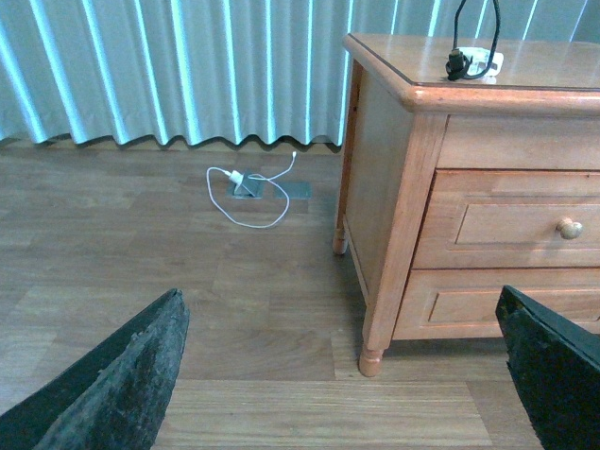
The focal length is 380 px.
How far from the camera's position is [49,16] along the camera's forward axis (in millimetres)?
1192

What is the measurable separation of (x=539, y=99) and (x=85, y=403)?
0.453m

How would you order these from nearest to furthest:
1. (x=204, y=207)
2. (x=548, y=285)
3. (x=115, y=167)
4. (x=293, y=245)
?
(x=548, y=285) < (x=293, y=245) < (x=204, y=207) < (x=115, y=167)

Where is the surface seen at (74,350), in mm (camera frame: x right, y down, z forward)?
(-434, 241, 716)

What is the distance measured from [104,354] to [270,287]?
0.817 m

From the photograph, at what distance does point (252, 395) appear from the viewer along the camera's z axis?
0.647 m

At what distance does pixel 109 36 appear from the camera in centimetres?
122.6

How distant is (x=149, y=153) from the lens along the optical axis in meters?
1.491

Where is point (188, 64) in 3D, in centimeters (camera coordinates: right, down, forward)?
(-38.9, -55.9, 131.7)

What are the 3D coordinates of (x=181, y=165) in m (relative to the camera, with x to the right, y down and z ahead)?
(-0.441, -0.220, 1.409)

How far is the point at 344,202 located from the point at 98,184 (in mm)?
876

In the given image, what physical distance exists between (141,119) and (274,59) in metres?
0.538

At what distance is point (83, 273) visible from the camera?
2.948ft

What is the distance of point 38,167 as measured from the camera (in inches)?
53.57

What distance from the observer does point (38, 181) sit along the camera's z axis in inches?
49.73

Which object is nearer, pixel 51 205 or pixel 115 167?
pixel 51 205

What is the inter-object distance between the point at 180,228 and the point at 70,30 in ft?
2.521

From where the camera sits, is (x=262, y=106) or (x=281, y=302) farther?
(x=262, y=106)

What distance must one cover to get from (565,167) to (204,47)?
1188 mm

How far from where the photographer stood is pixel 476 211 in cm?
47.7

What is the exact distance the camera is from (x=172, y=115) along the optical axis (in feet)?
4.604

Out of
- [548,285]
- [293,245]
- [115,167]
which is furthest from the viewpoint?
[115,167]

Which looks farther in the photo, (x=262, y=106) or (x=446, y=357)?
(x=262, y=106)
